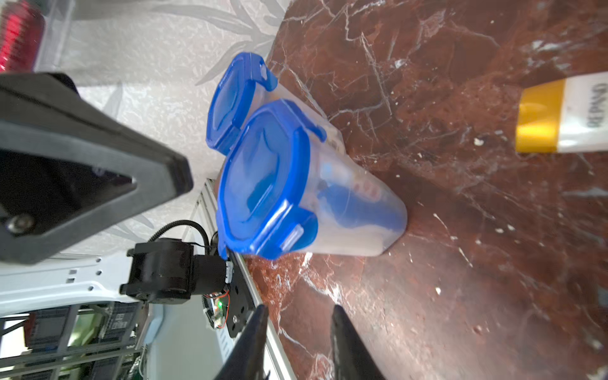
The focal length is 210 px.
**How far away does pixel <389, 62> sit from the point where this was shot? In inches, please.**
It's roughly 9.9 inches from the lens.

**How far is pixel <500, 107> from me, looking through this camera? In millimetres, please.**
165 millimetres.

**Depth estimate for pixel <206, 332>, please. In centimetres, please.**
It's 42.2 centimetres away.

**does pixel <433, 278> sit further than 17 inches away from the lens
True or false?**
False.

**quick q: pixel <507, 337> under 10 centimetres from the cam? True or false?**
False.

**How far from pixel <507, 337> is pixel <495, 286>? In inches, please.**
That's roughly 1.1 inches.

